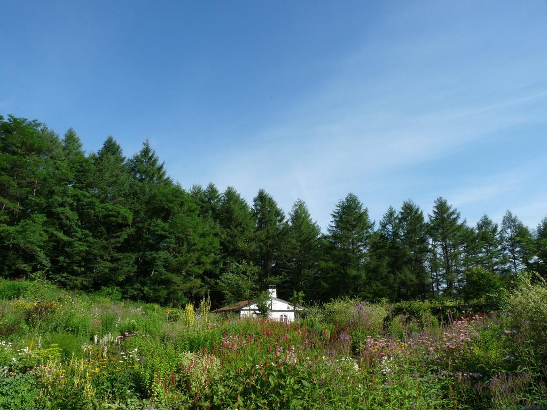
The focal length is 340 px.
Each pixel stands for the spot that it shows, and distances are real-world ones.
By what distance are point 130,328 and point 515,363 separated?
7.92 metres

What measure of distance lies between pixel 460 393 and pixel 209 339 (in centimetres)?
421

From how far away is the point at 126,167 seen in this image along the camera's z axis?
32.8 meters

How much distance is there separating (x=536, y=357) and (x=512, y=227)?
42197mm

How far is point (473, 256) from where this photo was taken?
108 ft

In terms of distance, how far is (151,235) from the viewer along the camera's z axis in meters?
27.4

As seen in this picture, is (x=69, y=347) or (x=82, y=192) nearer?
(x=69, y=347)

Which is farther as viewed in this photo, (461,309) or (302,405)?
(461,309)

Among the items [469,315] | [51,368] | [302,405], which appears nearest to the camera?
[302,405]

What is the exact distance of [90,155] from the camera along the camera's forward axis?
30969mm

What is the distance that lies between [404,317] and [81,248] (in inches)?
851

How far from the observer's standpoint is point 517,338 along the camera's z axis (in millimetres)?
4863

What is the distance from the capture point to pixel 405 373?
4.59 meters

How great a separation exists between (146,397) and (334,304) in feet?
28.2

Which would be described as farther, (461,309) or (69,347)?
(461,309)

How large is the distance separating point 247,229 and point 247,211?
2.83 metres

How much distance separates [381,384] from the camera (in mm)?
4031

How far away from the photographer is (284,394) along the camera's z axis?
11.3ft

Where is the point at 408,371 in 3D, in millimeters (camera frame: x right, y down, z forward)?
(1753, 2169, 4422)

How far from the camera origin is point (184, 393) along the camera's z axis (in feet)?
13.9

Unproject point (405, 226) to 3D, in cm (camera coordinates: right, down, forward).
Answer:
(1289, 212, 3331)

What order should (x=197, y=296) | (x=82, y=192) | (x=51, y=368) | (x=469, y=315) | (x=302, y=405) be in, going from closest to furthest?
(x=302, y=405) < (x=51, y=368) < (x=469, y=315) < (x=82, y=192) < (x=197, y=296)

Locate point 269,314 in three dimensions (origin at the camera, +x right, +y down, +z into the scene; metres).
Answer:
(-0.21, 5.62, 17.52)
